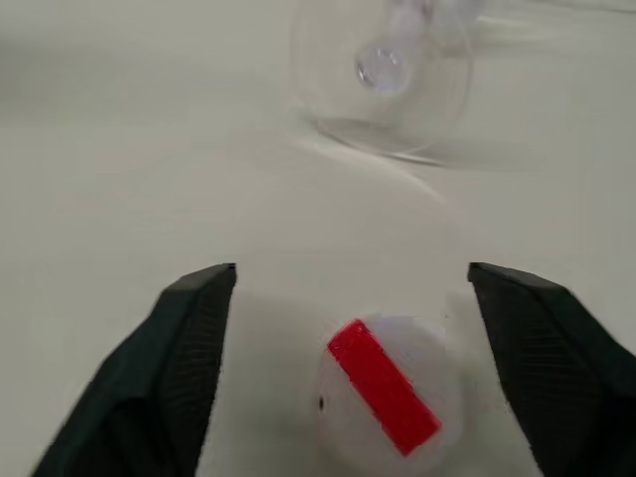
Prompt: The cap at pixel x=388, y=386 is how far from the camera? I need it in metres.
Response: 0.097 metres.

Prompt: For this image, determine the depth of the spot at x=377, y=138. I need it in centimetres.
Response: 17.9 centimetres.

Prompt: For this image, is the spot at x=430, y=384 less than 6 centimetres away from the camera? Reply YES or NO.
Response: NO.

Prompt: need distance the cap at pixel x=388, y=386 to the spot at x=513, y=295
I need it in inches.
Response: 1.5 inches.

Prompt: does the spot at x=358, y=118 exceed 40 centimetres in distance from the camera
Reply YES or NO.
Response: NO.

